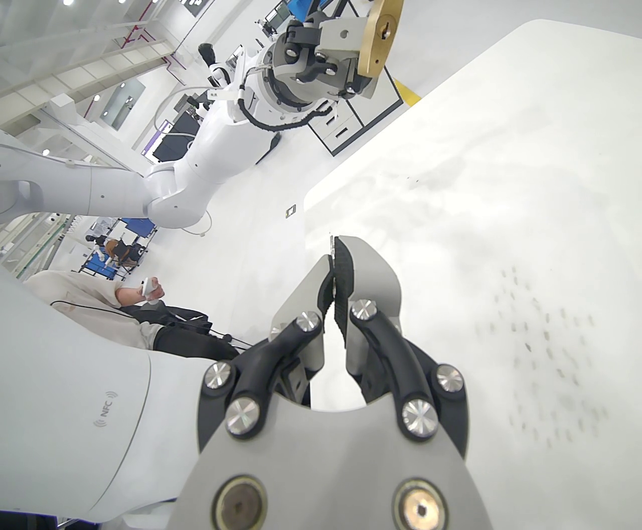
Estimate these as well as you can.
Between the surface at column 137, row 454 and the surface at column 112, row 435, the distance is 3.7 centimeters.
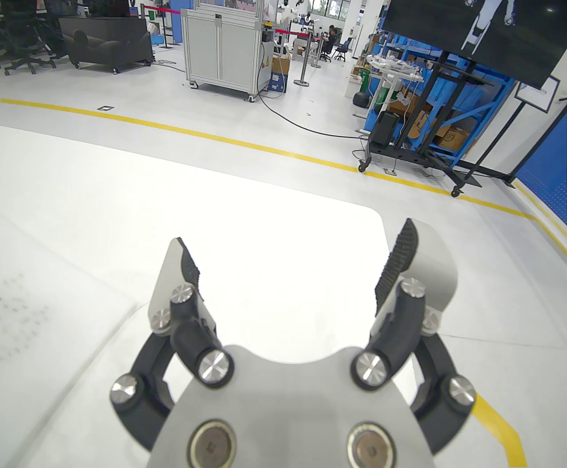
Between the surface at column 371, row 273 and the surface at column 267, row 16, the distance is 330.5 centimeters.
